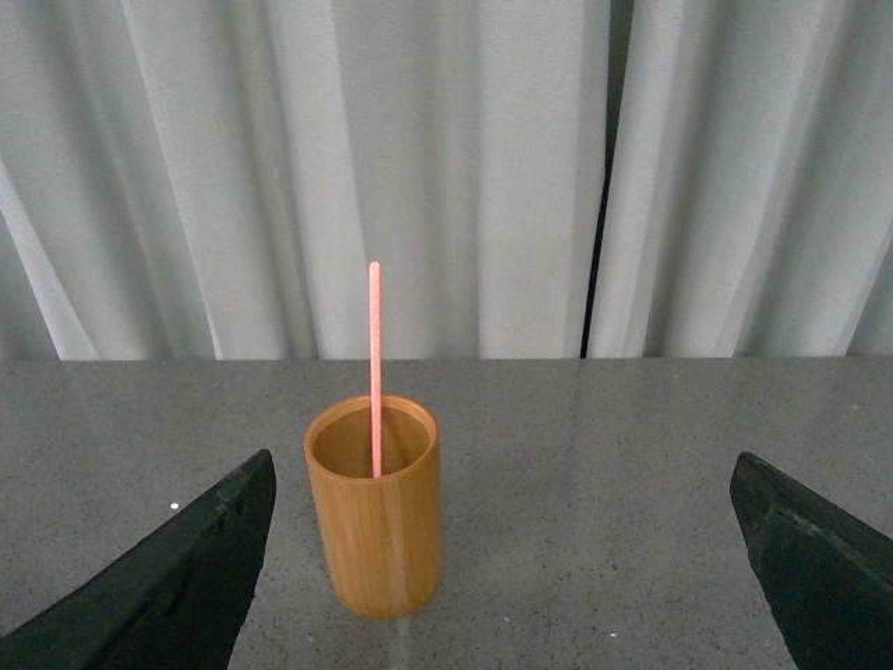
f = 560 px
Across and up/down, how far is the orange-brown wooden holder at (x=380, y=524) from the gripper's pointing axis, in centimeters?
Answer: Left: 5 cm / down: 18 cm
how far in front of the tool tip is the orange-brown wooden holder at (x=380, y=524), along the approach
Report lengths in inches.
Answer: 6 in
